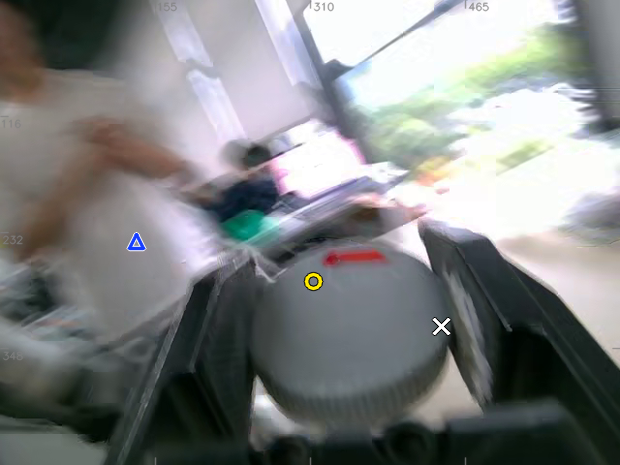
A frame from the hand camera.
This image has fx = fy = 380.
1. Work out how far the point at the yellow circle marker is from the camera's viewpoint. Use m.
The point at the yellow circle marker sits about 0.094 meters away.
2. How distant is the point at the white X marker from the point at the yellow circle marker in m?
That's roughly 0.031 meters.
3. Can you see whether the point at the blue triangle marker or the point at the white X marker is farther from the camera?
The point at the blue triangle marker is the more distant one.
